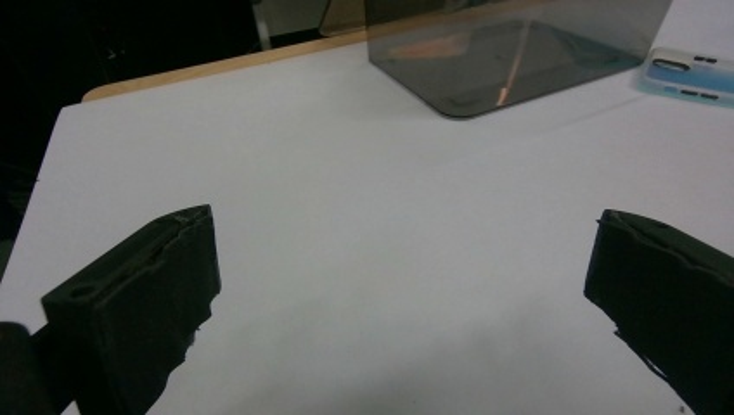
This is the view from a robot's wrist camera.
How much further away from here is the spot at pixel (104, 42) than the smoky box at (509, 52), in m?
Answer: 1.193 m.
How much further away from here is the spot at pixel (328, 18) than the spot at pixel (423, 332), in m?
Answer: 0.285 m.
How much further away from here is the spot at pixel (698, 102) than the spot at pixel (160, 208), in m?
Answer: 0.056 m.
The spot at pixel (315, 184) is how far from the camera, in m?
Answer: 0.249 m.
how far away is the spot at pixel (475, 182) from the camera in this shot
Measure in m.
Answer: 0.240 m.
